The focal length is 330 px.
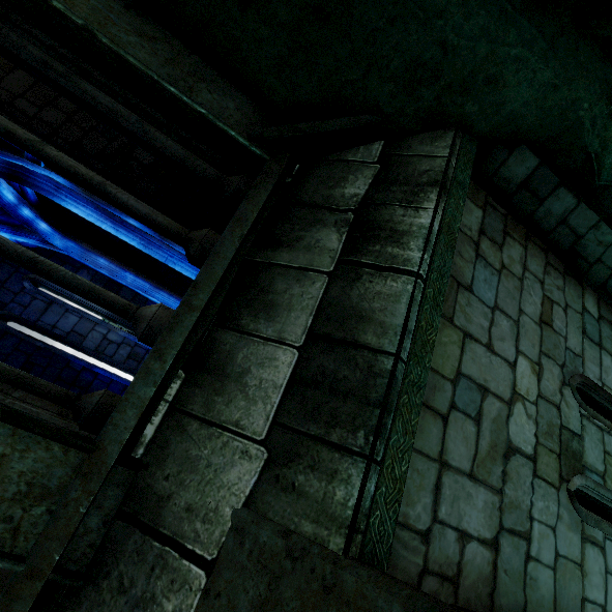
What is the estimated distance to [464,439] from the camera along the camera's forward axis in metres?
2.44

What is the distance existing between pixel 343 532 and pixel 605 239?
4.17 meters

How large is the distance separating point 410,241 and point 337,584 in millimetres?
2108

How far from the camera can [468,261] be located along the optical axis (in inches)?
119

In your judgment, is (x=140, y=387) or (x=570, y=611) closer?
(x=140, y=387)

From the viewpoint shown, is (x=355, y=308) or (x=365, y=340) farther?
(x=355, y=308)

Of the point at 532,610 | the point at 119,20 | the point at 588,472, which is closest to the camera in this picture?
the point at 532,610

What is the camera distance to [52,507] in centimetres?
174

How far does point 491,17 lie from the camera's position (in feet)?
8.07

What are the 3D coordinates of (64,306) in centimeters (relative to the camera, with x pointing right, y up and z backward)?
(-553, -1, -746)

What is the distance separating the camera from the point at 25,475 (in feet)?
5.66

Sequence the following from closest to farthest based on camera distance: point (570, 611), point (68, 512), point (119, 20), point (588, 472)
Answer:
point (68, 512)
point (570, 611)
point (119, 20)
point (588, 472)

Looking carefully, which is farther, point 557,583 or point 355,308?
point 557,583

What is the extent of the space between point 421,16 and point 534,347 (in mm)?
2887

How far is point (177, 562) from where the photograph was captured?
1.67 meters

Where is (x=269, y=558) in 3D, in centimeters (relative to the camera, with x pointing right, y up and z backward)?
(-18, -125, -161)

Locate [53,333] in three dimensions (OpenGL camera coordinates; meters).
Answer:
(-5.62, -0.63, -7.23)

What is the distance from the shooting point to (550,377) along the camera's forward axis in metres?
3.13

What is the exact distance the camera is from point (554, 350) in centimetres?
328

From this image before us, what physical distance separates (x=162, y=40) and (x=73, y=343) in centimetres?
680

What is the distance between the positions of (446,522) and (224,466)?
1.51m

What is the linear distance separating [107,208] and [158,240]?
2.85 feet

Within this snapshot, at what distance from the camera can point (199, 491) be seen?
184 cm
